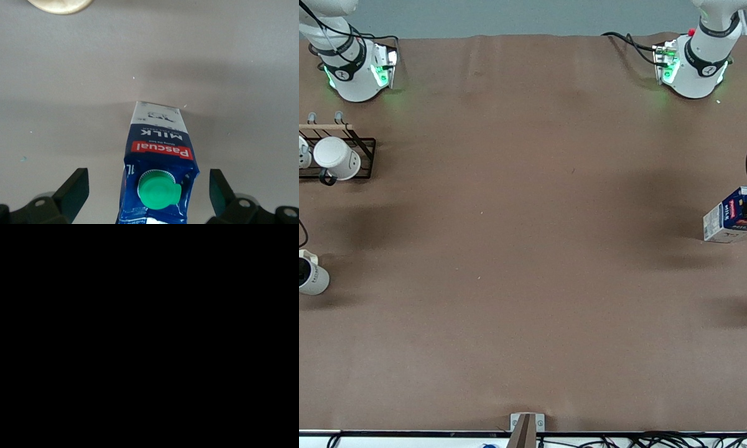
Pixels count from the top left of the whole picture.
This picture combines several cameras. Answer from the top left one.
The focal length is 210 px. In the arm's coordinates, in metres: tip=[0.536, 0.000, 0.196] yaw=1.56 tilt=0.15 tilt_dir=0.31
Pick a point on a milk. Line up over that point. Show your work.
Milk: at (157, 170)
Spot straight below the gripper: (148, 177)
Error right in the picture ≈ 0.008 m
Error up in the picture ≈ 0.002 m
Picture right, in the arm's axes = (cos(yaw), sin(yaw)) = (cos(1.56), sin(1.56)) = (0.011, 1.000)
Picture up, in the arm's axes = (-sin(yaw), cos(yaw)) = (-1.000, 0.011)
Move = error right × picture right + error up × picture up = 0.008 × (0.011, 1.000) + 0.002 × (-1.000, 0.011) = (-0.002, 0.008) m
Target = tip + move = (0.536, 0.000) + (-0.002, 0.008) = (0.534, 0.008) m
Distance to move = √((-0.002)² + 0.008²) = 0.008 m
Lined up already (within 0.02 m)? 0.008 < 0.02, so yes
